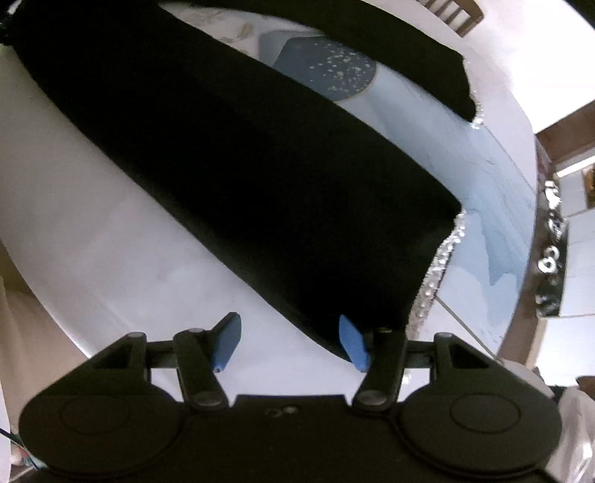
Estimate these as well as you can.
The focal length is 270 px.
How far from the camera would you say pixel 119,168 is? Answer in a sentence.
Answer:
The z-distance from the camera to pixel 119,168 is 198 millimetres.
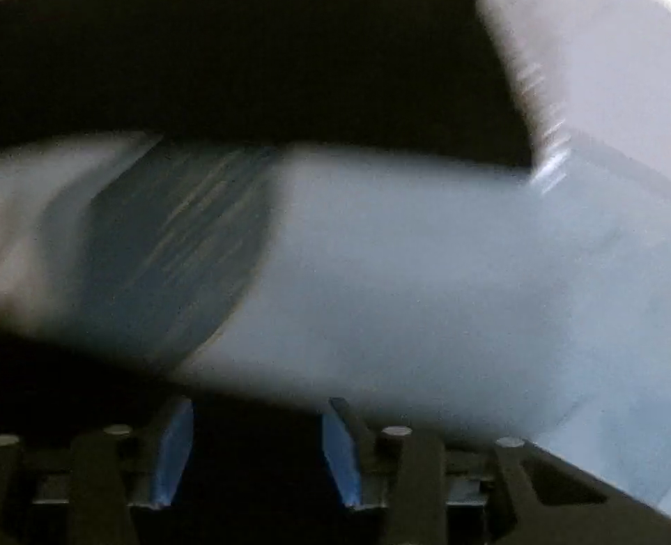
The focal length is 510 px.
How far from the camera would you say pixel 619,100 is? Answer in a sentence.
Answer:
The z-distance from the camera to pixel 619,100 is 304 millimetres.
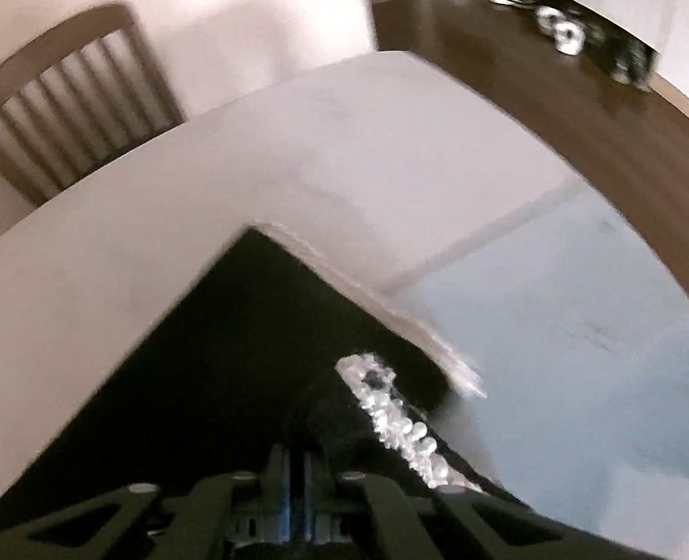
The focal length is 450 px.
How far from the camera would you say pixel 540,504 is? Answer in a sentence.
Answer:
The z-distance from the camera to pixel 540,504 is 206 millimetres.
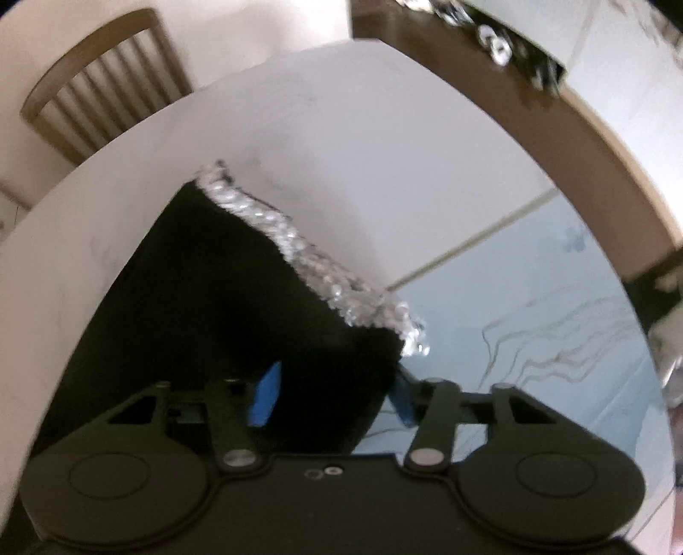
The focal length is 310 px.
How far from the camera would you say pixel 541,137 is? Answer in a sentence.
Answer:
The z-distance from the camera to pixel 541,137 is 1069 millimetres.
